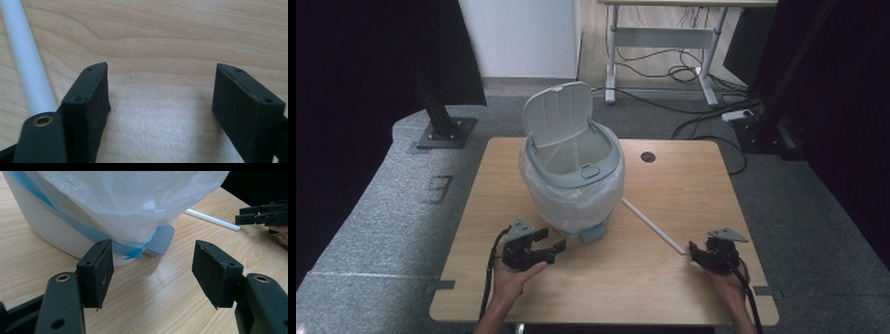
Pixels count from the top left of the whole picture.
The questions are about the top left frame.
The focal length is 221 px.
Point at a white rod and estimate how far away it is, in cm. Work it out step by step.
Pixel: (19, 38)
Endpoints: (7, 32), (28, 26)
Size in pixels = √((28 - 7)² + (32 - 26)²) = 22 px
Actual size ≈ 1.2 cm
Depth = focal length · actual size / size in pixels = 221 · 1.2 / 22 = 12.1 cm
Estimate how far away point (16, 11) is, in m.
0.130
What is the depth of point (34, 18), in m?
0.137
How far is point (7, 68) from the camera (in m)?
0.119
